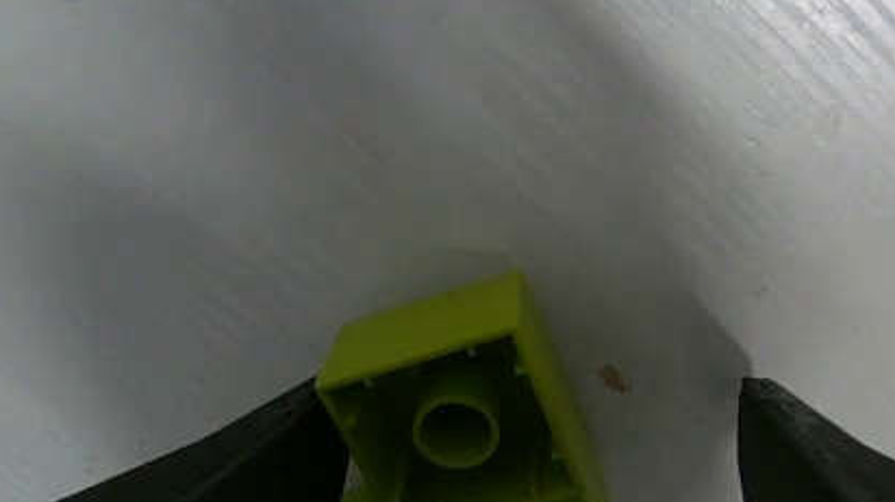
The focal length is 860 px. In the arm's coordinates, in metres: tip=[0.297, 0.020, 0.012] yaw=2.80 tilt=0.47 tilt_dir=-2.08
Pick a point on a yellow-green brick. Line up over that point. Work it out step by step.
Yellow-green brick: at (461, 418)
Going straight down, the gripper lands at: (539, 395)
Gap right in the picture ≈ -0.012 m
Gap up in the picture ≈ 0.004 m
Picture right, in the arm's axes = (cos(yaw), sin(yaw)) = (cos(2.80), sin(2.80)) = (-0.942, 0.335)
Picture up, in the arm's axes = (-sin(yaw), cos(yaw)) = (-0.335, -0.942)
Move = gap right · picture right + gap up · picture up = -0.012 · (-0.942, 0.335) + 0.004 · (-0.335, -0.942) = (0.010, -0.008) m
Target = tip + move = (0.297, 0.020) + (0.010, -0.008) = (0.307, 0.012) m
Length of the move = √(0.010² + (-0.008)²) = 0.013 m
Lined up before moving (within 0.02 m)? 0.013 < 0.02, so yes
